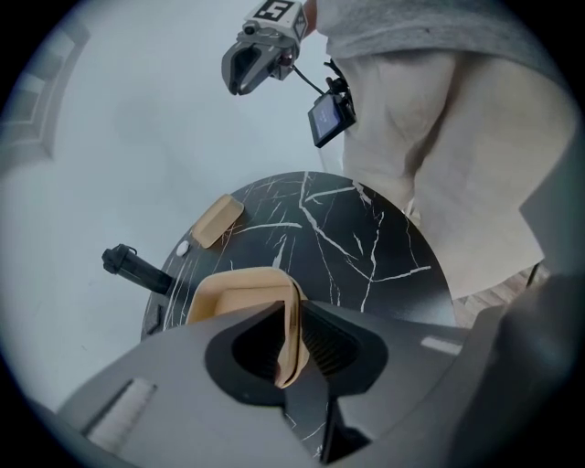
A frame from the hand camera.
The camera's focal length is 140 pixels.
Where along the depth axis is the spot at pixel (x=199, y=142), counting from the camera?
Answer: 53.4 cm
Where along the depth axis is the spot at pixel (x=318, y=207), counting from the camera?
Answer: 25.5 cm
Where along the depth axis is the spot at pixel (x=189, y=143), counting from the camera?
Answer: 50.9 cm
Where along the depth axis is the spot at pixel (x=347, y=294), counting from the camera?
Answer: 14.9 cm
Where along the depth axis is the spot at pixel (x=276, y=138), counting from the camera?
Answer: 73.3 cm
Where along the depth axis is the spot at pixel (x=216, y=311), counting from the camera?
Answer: 17.5 cm
